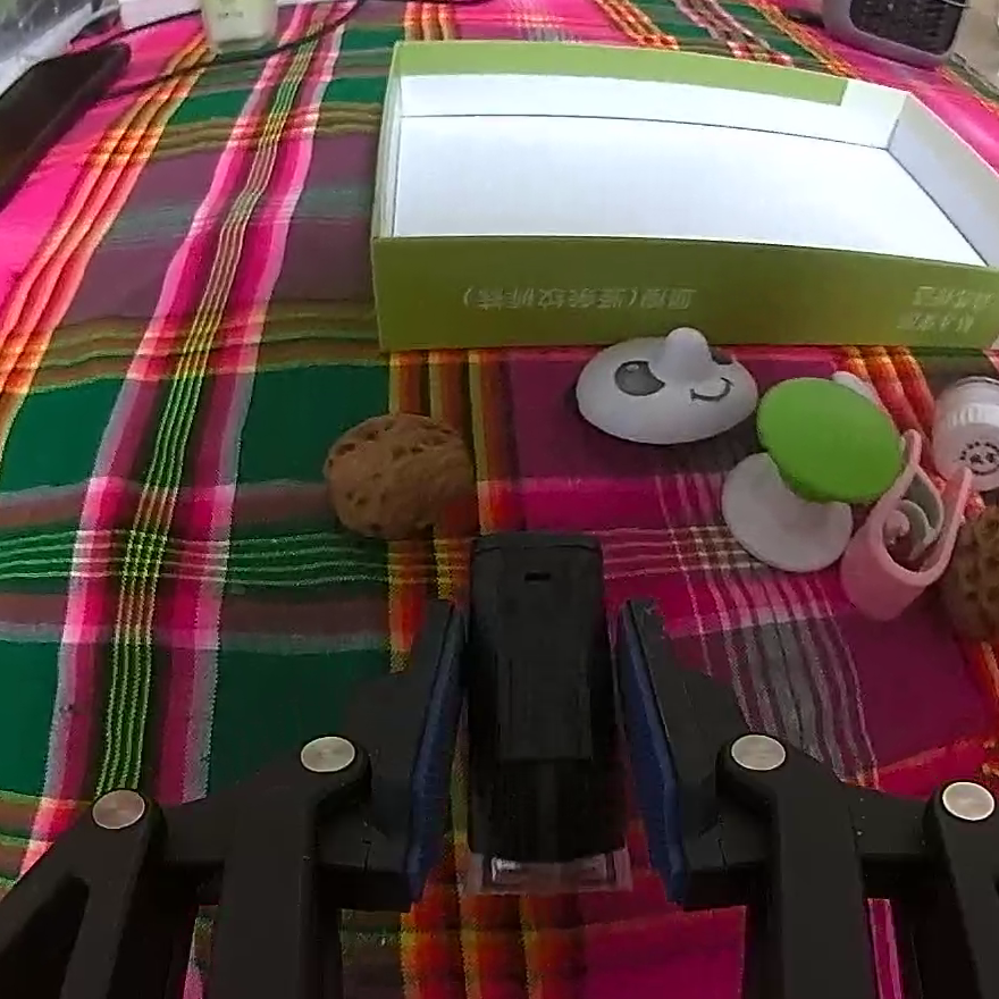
**Question:** Hey, how wide's the brown sponge at 396,472? [millimetres] Roughly is fine. Answer in JSON.
**Answer:** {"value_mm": 29}

**Question:** How far is the brown sponge at 396,472 to the box at 553,191? [millimetres] Roughly is fine. Answer in JSON.
**Answer:** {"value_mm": 144}

**Question:** If I'm looking through this camera, how far away is the box at 553,191? [millimetres] Roughly is fine. Answer in JSON.
**Answer:** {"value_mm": 237}

